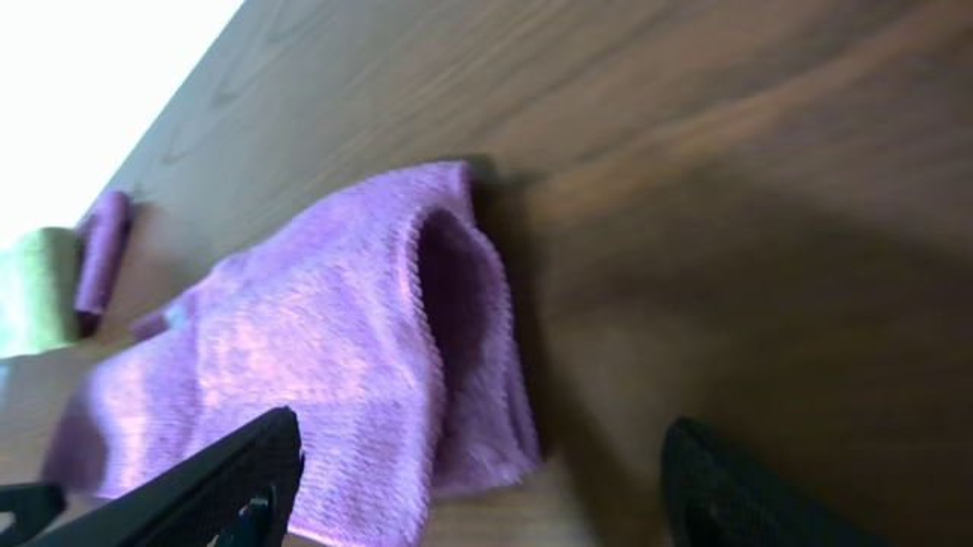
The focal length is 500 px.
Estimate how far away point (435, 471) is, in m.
0.12
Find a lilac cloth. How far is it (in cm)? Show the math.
Location: (102, 230)
Endpoints: (80, 321), (113, 192)
Size in the image = √((113 − 80)² + (321 − 192)²) = 133 px
Actual size ≈ 12.9 cm
Distance from the camera = focal length × actual size / size in the image = 500 × 12.9 / 133 = 48.5 cm
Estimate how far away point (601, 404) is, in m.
0.11
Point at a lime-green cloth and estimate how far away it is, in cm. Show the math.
Location: (38, 260)
Endpoints: (40, 230), (40, 351)
Size in the image = 351 − 230 = 121 px
Actual size ≈ 11.1 cm
Distance from the camera = focal length × actual size / size in the image = 500 × 11.1 / 121 = 45.9 cm
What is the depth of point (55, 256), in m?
0.45
